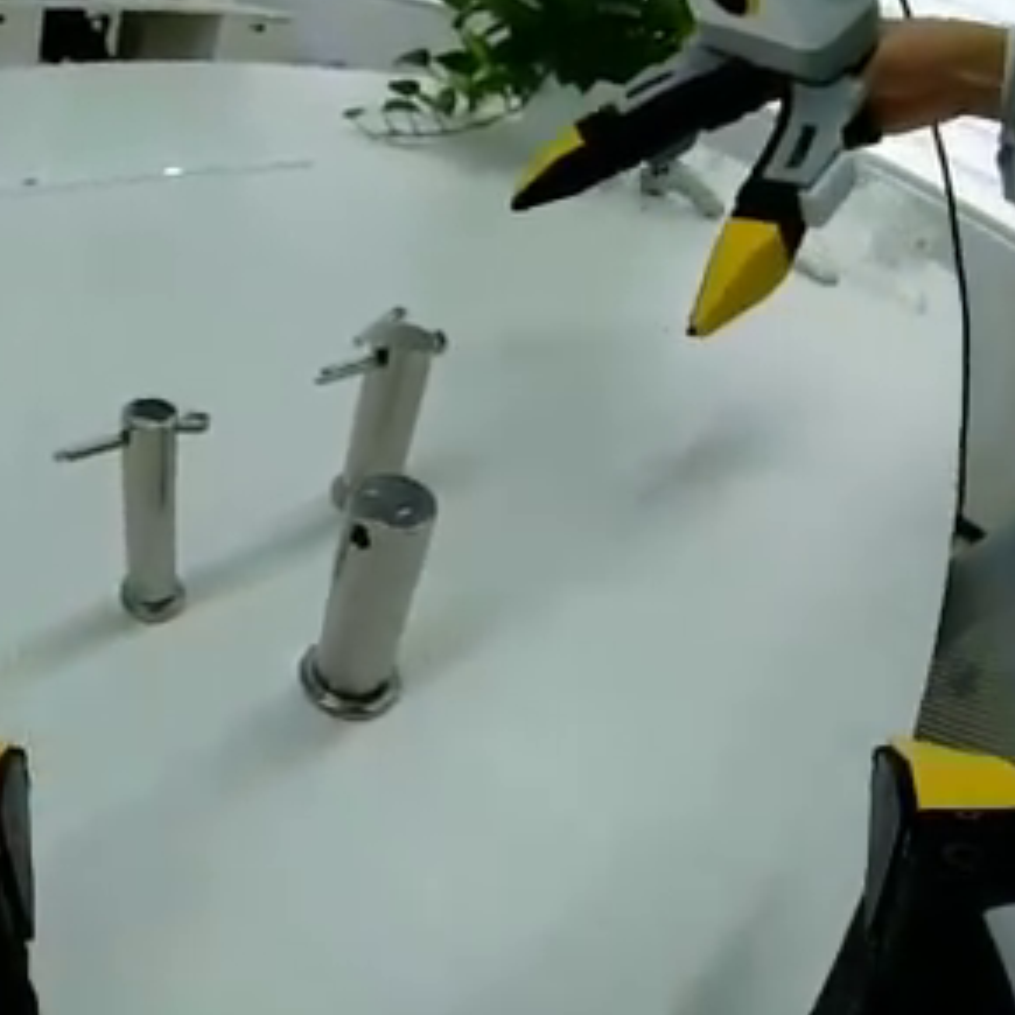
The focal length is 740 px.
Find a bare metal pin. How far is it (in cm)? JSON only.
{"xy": [400, 351], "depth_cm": 21.8}
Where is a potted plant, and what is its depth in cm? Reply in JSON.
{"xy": [579, 15], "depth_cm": 76.2}
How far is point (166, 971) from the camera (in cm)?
11.4
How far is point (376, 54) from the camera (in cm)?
321.9
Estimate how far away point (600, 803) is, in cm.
17.6
